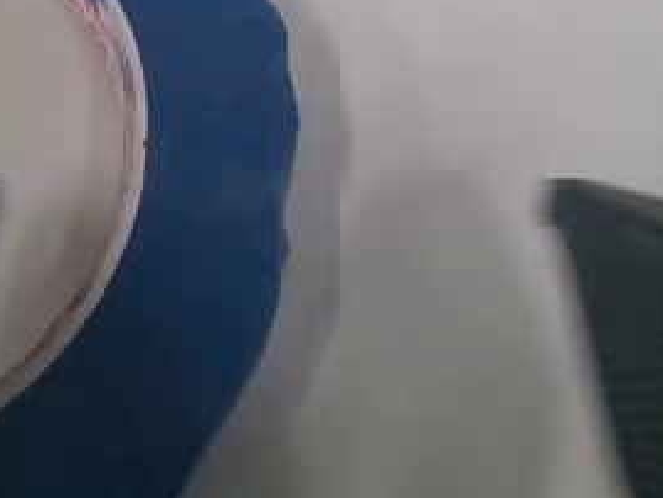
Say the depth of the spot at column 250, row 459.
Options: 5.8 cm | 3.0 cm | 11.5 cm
11.5 cm
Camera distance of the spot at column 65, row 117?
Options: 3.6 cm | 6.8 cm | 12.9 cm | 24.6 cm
12.9 cm
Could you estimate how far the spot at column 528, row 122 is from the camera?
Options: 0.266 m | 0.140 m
0.140 m
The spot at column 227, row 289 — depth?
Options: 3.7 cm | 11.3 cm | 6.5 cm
11.3 cm
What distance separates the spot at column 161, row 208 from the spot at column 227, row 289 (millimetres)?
12 mm.
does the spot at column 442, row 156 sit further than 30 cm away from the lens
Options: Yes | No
No
